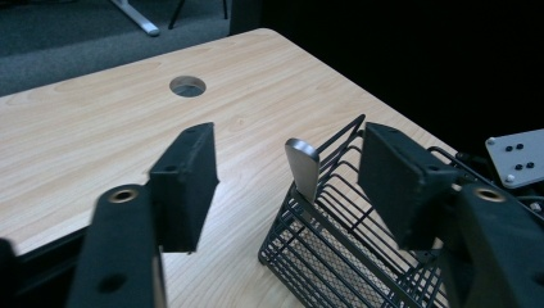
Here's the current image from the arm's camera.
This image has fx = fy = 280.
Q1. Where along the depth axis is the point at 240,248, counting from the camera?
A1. The point at 240,248 sits about 258 millimeters away.

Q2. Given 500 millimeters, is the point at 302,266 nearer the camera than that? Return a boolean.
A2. True

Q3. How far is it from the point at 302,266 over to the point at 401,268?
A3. Around 103 millimeters, point to point.

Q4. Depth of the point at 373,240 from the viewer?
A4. 294 millimeters, roughly.

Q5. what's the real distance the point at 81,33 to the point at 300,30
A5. 1192 millimeters or so.

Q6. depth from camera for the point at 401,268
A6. 274 millimeters.

